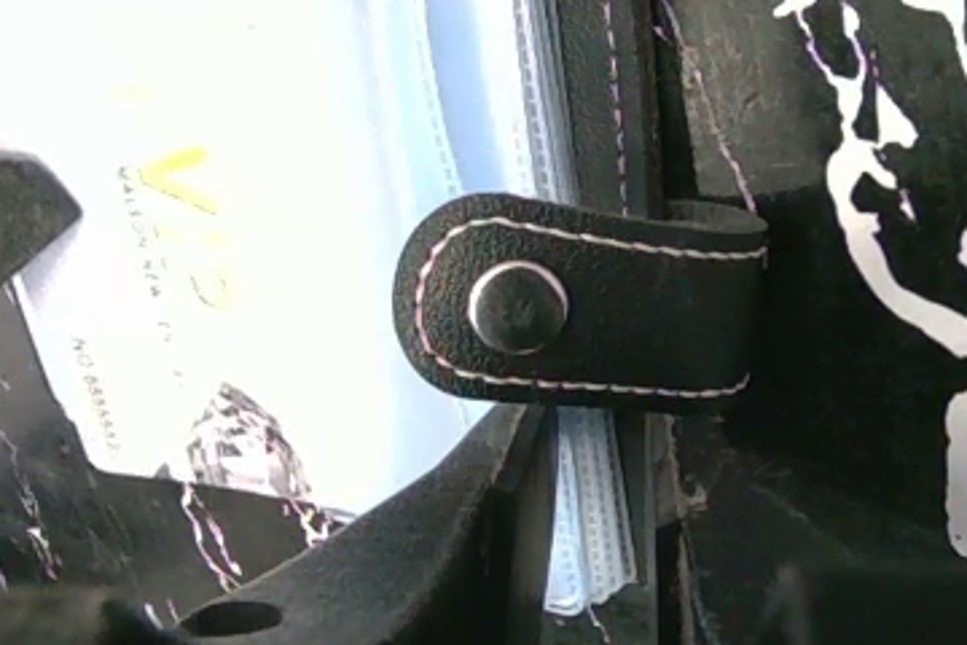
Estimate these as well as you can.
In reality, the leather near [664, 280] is 0.8 in wide.
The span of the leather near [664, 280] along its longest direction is 1.5 in.
